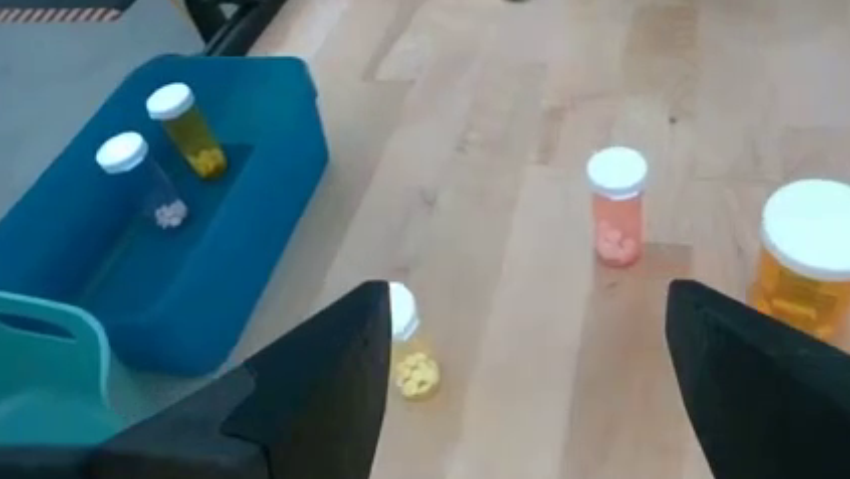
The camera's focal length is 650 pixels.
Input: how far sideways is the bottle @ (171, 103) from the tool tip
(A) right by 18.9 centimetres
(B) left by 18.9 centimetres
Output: B
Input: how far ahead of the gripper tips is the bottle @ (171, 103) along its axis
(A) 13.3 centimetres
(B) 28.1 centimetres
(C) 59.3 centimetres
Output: B
